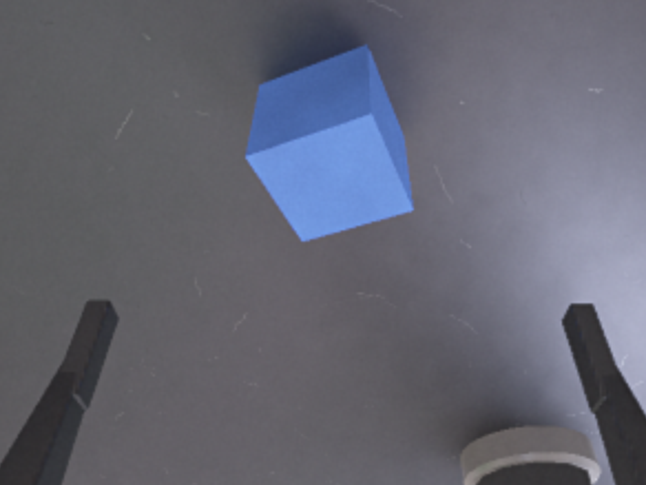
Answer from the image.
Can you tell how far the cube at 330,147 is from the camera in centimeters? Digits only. 14.6
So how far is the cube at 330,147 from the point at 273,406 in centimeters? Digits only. 22.9
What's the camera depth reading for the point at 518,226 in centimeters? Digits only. 21.8
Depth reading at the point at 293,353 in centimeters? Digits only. 29.1
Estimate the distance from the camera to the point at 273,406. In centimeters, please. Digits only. 33.6
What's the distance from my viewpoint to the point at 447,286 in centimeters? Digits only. 24.7
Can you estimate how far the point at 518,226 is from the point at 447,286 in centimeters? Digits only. 4.5
